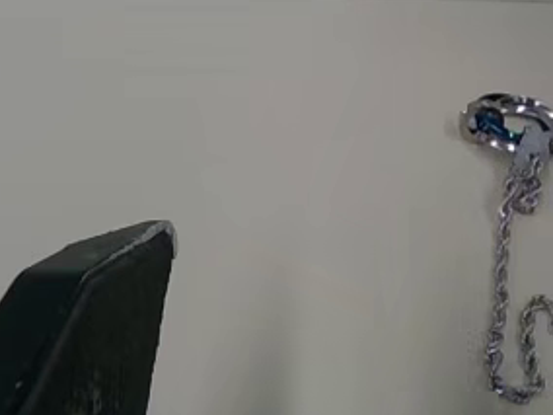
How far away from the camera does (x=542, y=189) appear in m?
0.18

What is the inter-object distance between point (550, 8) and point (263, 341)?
0.14 m

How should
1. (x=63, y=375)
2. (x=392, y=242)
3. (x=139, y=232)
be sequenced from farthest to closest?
(x=392, y=242) > (x=139, y=232) > (x=63, y=375)

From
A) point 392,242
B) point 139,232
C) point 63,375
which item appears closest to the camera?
point 63,375

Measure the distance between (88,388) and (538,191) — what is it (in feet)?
0.42

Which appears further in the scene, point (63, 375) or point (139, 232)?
point (139, 232)

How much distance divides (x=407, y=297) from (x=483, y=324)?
0.02m

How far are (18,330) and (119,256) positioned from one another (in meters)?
0.02

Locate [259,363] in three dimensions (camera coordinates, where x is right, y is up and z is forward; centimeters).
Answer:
(-0.3, -3.0, 15.2)

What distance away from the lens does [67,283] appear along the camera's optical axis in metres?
0.08

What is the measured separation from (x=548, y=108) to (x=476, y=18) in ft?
0.15

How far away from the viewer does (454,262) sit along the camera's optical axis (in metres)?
0.17

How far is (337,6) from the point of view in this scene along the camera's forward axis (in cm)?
22.7

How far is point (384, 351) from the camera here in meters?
0.15

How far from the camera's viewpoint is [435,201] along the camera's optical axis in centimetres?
17.6

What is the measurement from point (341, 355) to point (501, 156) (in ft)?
0.22

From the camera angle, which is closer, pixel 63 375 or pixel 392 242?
pixel 63 375

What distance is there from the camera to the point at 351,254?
0.17 m

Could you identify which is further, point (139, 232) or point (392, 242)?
point (392, 242)

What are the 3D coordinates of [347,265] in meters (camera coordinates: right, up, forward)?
(0.015, -0.012, 0.166)

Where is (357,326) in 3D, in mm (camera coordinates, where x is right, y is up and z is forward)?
(16, -24, 156)

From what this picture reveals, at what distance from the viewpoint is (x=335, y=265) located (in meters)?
0.17

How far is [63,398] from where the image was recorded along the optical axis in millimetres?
71
